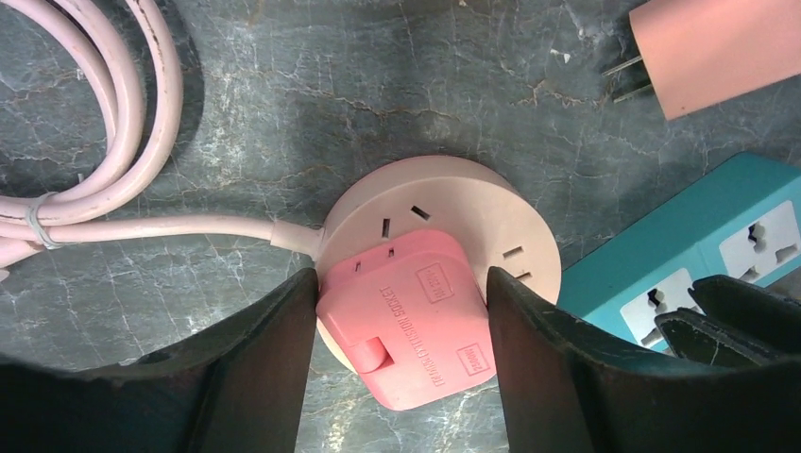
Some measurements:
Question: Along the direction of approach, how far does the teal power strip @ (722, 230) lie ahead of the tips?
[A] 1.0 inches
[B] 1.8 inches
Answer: A

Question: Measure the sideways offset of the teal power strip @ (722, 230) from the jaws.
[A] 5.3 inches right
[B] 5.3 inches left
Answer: A

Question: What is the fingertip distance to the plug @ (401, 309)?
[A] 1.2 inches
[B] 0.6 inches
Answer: B

